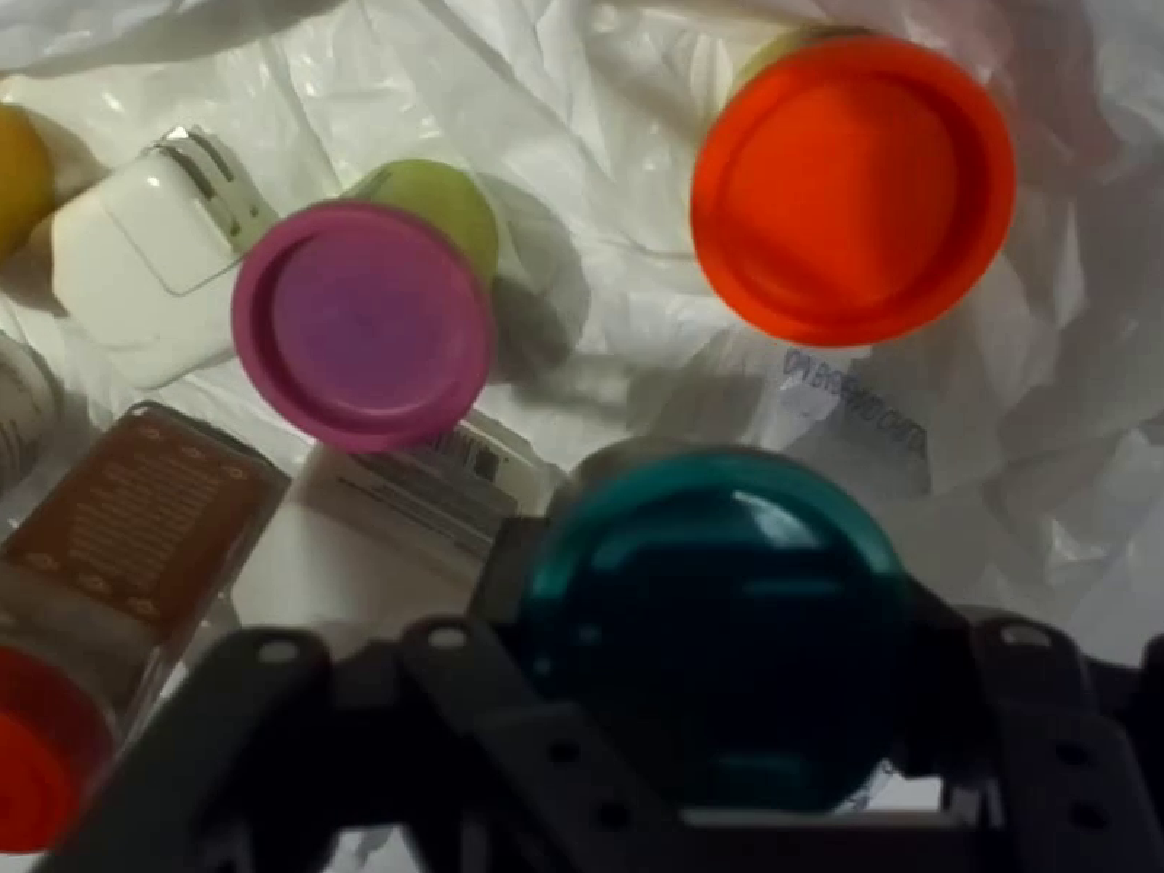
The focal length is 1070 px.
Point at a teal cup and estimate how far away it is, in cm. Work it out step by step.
Location: (715, 518)
Edges: (579, 497), (888, 754)
Size in the image = √((888 - 579)² + (754 - 497)²) = 402 px
Actual size ≈ 5.2 cm
Depth = focal length × actual size / size in the image = 1070 × 5.2 / 402 = 13.8 cm
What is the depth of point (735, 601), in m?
0.138
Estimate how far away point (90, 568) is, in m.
0.229
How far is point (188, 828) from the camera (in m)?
0.091
